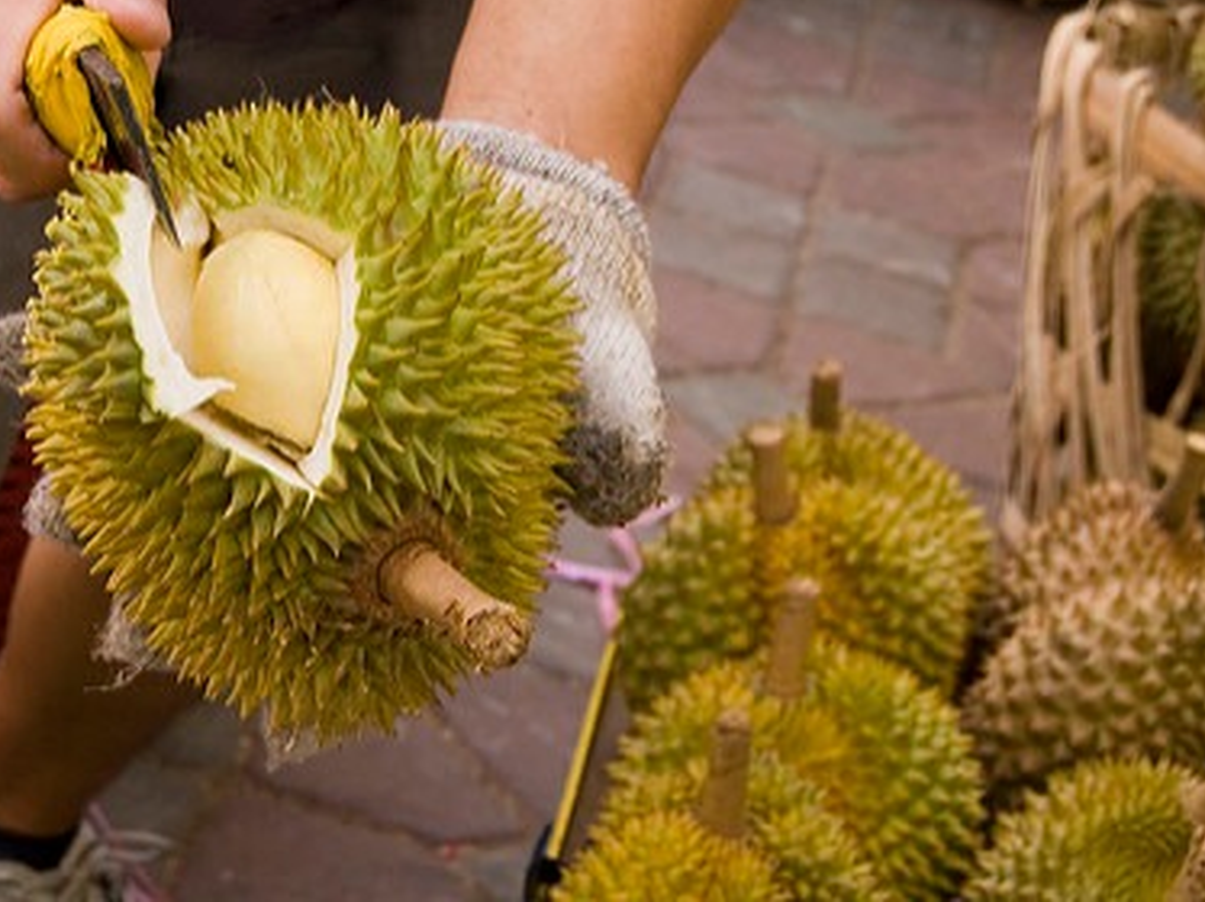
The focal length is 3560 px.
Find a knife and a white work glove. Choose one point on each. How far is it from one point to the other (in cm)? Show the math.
Knife: at (124, 130), depth ≈ 121.6 cm
White work glove: at (604, 317), depth ≈ 130.0 cm
Difference in the image plane ≈ 18.3 cm
Depth difference = 130.0 − 121.6 = 8.4 cm
Total distance = √(difference in the image plane² + depth difference²) = √(18.3² + 8.4²) = 20.1 cm
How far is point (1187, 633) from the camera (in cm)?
168.6
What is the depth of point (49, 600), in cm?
176.0
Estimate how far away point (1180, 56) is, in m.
2.119
